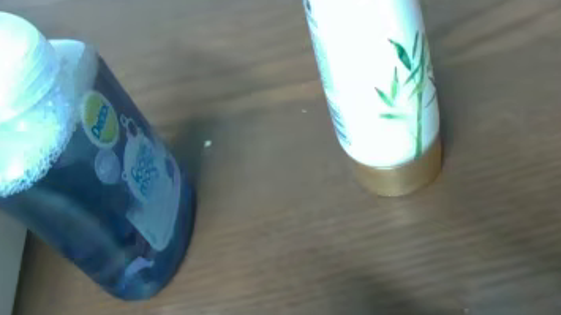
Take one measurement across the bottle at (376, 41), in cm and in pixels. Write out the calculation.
Actual size ≈ 4.1 cm
Edge pixels: (316, 56), (424, 30)
Size in pixels = sqrt((424 - 316)^2 + (56 - 30)^2) = 111 px
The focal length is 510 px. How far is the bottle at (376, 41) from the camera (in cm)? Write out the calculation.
Depth = focal length * actual size / size in pixels = 510 * 4.1 / 111 = 18.8 cm
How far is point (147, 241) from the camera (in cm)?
23.3
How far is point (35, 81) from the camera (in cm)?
18.1
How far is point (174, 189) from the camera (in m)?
0.255
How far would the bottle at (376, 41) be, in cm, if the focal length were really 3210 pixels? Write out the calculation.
Depth = focal length * actual size / size in pixels = 3210 * 4.1 / 111 = 118.6 cm
